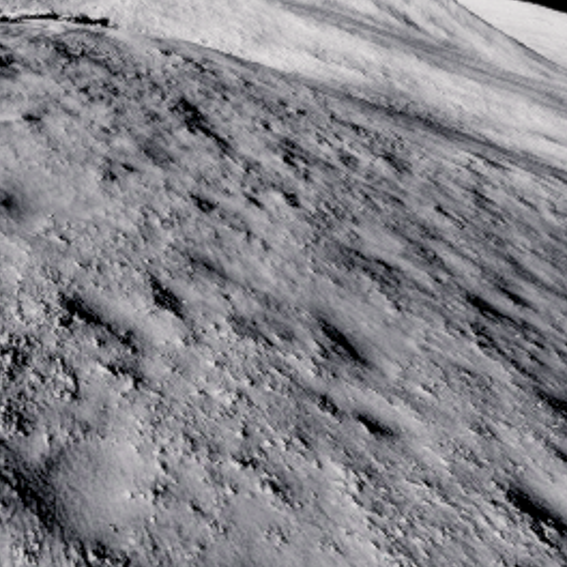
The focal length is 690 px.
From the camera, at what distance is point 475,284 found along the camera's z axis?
1083cm

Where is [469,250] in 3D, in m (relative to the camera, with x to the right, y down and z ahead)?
(3.11, -0.67, 12.35)

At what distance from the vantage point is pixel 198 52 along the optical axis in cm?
2581

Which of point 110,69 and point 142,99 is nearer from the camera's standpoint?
point 142,99

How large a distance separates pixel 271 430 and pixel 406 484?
1.10m

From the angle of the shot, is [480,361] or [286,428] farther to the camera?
[480,361]

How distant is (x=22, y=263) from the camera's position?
6.81m

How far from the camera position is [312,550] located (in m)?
4.97

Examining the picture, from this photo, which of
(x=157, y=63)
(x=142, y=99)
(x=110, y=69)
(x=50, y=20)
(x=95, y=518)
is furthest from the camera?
(x=50, y=20)

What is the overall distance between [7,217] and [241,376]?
3330mm

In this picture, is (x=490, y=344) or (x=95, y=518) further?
(x=490, y=344)

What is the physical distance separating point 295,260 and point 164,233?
1794mm

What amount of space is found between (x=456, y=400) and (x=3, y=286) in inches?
179

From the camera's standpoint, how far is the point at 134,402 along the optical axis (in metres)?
5.58

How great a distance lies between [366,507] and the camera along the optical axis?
5.54 metres

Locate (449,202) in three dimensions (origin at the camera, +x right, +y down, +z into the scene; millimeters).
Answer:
(3474, -1806, 15103)

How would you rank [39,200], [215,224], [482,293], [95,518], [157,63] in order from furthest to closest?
[157,63]
[482,293]
[215,224]
[39,200]
[95,518]

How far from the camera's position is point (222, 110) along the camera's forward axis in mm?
16596

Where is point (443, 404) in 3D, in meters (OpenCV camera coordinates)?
(1.49, 1.07, 7.28)

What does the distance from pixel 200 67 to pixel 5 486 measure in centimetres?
1959

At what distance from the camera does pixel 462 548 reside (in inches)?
218

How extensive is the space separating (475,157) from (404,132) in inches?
89.7

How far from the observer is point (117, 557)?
433 centimetres
